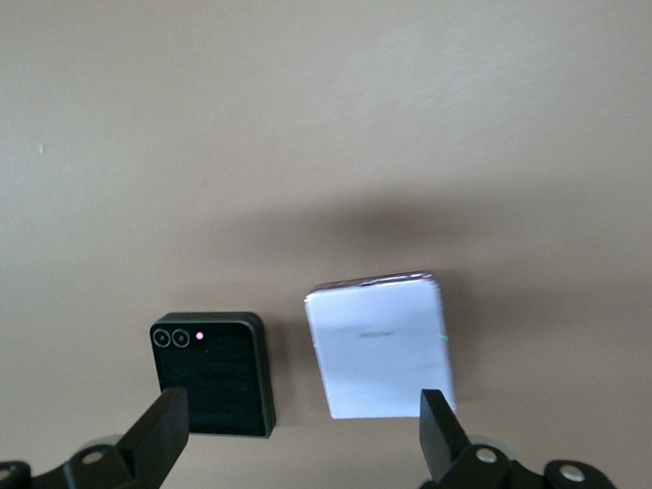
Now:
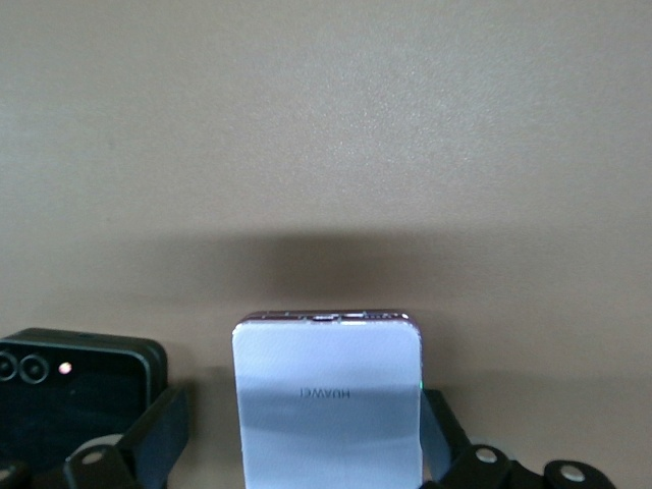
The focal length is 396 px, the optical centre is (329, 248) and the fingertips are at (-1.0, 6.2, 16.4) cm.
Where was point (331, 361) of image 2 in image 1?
[376, 312]
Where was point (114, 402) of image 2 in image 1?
[234, 355]
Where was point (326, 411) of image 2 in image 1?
[376, 347]
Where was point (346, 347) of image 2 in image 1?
[386, 302]
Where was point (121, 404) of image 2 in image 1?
[239, 356]
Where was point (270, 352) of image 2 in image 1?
[332, 311]
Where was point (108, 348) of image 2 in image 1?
[224, 320]
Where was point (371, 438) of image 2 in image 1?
[410, 363]
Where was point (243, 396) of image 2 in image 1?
[319, 342]
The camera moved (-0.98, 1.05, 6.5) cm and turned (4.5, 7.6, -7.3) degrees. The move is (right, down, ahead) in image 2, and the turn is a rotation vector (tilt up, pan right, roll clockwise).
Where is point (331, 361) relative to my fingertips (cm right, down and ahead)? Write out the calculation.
Match in image 1: (376, 312)
Lens distortion: small
Corrected for the turn = (376, 312) rotated by (-4.5, -7.6, 7.3) degrees = (313, 346)
Parallax in x = 313 - 331 = -18 px
Pixels from centre = 313 - 329 = -16 px
Depth = (focal length · move right - pixels from centre · move ahead) / parallax = (396 · (-0.98) - (-16) · 6.5) / (-18) = (-388.08 - (-104)) / (-18) = -284.08 / (-18) = 15.8 cm
Right of the camera = (x - centre x) · depth / focal length = (331 - 329) · 15.8 / 396 = 0.1 cm
Down from the camera = (y - centre y) · depth / focal length = (361 - 248) · 15.8 / 396 = 4.5 cm
Offset = (right, down, depth) - fingertips = (0.1, 4.5, 15.8) - (-1.0, 6.2, 16.4) = (1.1, -1.7, -0.6) cm
Would the fingertips close on that exact spot? maybe
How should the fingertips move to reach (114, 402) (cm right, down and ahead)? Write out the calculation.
Match in image 1: (234, 355)
Lens distortion: small
Corrected for the turn = (234, 355) rotated by (-4.5, -7.6, 7.3) degrees = (157, 377)
Parallax in x = 157 - 114 = 43 px
Pixels from centre = 157 - 329 = -172 px
Depth = (focal length · move right - pixels from centre · move ahead) / parallax = (396 · (-0.98) - (-172) · 6.5) / 43 = (-388.08 - (-1118)) / 43 = 729.92 / 43 = 17.0 cm
Right of the camera = (x - centre x) · depth / focal length = (114 - 329) · 17.0 / 396 = -9.2 cm
Down from the camera = (y - centre y) · depth / focal length = (402 - 248) · 17.0 / 396 = 6.6 cm
Offset = (right, down, depth) - fingertips = (-9.2, 6.6, 17.0) - (-1.0, 6.2, 16.4) = (-8.2, 0.4, 0.6) cm
Would the fingertips close on that exact spot? no
